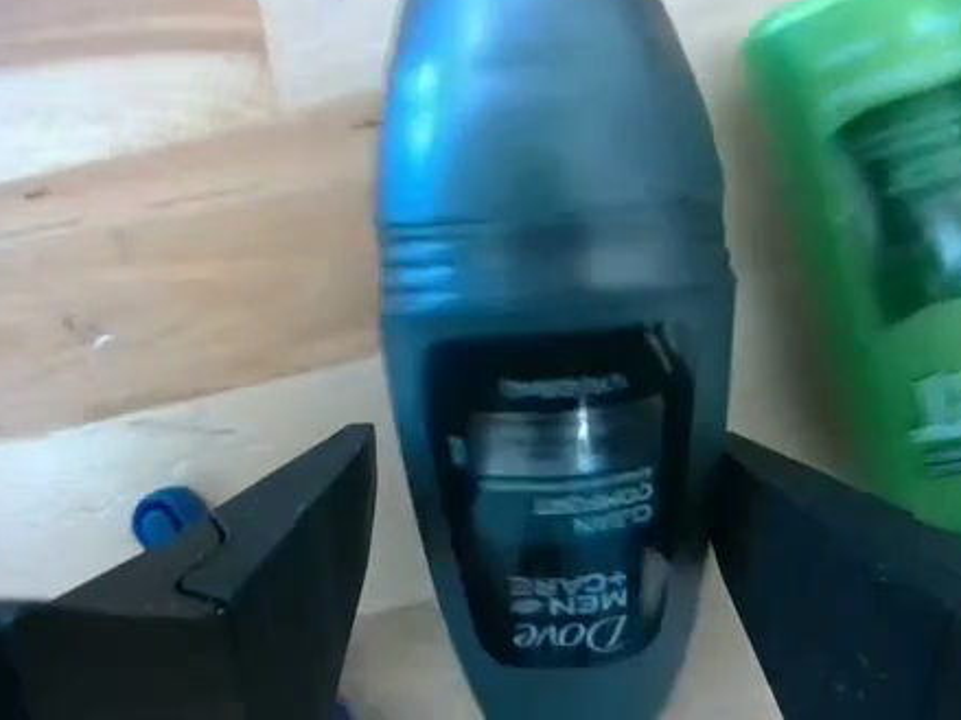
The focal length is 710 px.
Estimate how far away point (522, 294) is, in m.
0.081
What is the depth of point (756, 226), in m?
0.122
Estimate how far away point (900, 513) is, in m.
0.076
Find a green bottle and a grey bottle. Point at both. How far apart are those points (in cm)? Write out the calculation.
Green bottle: at (902, 84), depth ≈ 9.6 cm
Grey bottle: at (559, 289), depth ≈ 8.1 cm
Offset in the image plane ≈ 5.7 cm
Depth offset = 9.6 − 8.1 = 1.5 cm
Straight-line distance = √(offset in the image plane² + depth offset²) = √(5.7² + 1.5²) = 5.9 cm
